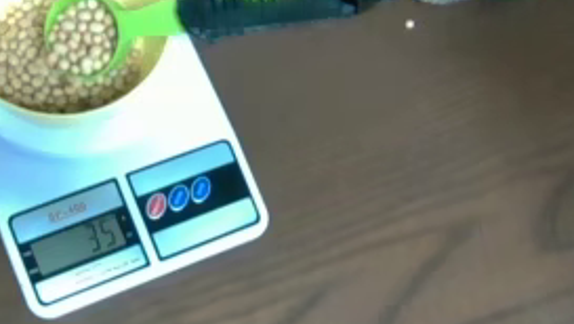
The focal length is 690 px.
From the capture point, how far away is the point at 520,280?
0.466 metres

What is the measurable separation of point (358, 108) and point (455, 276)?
12.5 cm

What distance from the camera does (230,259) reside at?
41.5 cm

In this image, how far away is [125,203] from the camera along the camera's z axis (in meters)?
0.389

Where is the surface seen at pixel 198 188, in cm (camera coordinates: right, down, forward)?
(-5.3, 1.5, 40.6)

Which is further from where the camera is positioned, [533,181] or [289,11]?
[533,181]

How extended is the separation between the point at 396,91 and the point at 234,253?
0.535 ft

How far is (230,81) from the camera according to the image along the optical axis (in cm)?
46.0

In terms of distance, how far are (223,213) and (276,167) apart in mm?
56

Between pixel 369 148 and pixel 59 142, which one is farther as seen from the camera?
pixel 369 148

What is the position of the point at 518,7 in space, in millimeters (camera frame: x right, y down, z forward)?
(161, -108, 549)

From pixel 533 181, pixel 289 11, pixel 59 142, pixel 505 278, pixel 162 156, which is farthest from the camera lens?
pixel 533 181

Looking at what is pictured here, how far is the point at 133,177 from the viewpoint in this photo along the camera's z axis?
1.291 feet

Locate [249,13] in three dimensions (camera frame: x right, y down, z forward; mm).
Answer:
(-19, -67, 326)

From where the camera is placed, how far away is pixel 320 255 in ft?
1.420

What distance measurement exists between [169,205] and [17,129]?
99 millimetres

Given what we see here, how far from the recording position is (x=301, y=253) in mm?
430

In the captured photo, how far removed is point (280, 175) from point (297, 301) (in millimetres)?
81

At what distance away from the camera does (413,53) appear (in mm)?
508

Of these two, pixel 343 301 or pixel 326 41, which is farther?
pixel 326 41

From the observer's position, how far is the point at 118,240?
382mm

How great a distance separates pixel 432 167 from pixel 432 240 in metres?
0.051

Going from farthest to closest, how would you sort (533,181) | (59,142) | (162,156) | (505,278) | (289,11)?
(533,181), (505,278), (162,156), (59,142), (289,11)
